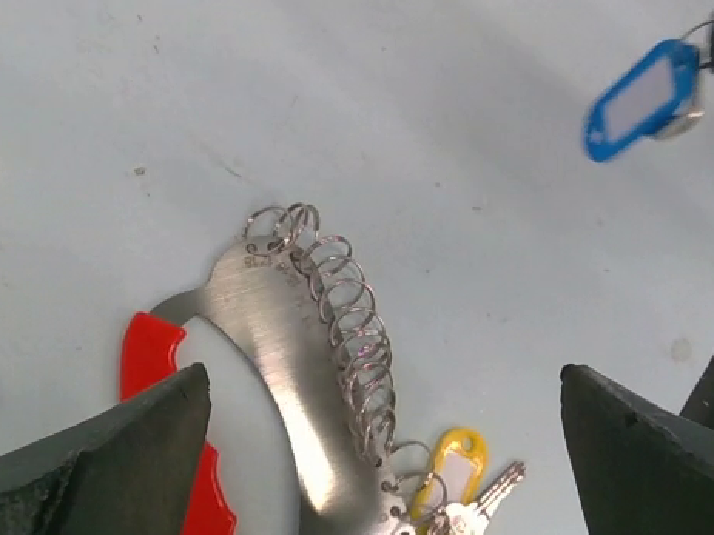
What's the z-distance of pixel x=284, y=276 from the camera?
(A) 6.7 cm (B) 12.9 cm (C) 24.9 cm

(C) 24.9 cm

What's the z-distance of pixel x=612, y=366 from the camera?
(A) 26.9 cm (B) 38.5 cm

(A) 26.9 cm

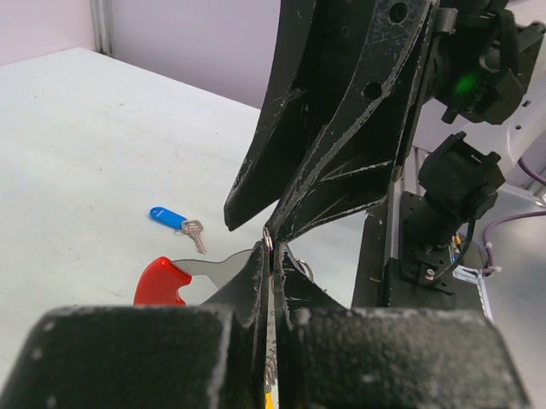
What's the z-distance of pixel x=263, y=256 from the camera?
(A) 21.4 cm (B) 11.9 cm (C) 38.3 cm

(B) 11.9 cm

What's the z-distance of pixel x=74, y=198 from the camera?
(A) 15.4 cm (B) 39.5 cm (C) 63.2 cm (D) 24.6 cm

(B) 39.5 cm

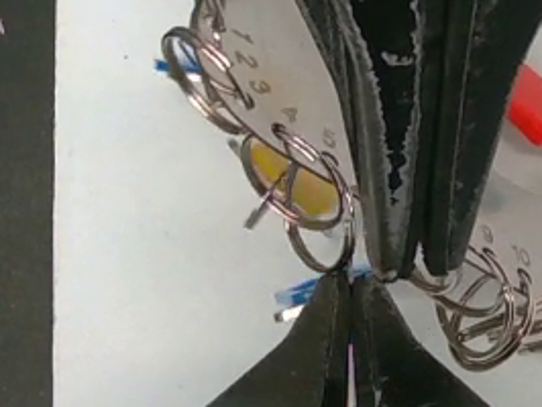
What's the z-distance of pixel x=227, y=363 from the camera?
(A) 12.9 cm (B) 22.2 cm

(B) 22.2 cm

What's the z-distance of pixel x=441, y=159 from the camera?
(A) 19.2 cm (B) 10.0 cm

(B) 10.0 cm

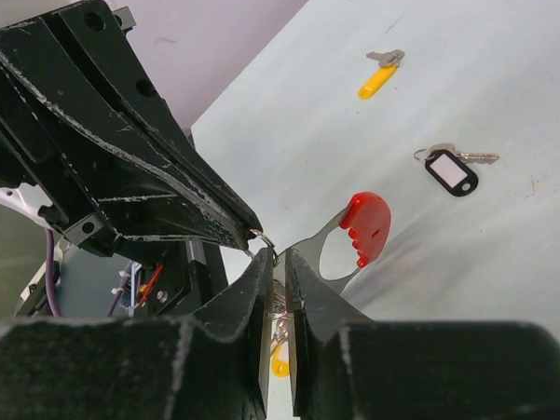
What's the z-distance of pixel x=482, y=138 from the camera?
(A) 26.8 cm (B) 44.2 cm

(A) 26.8 cm

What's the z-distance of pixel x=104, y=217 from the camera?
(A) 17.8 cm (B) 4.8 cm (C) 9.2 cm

(A) 17.8 cm

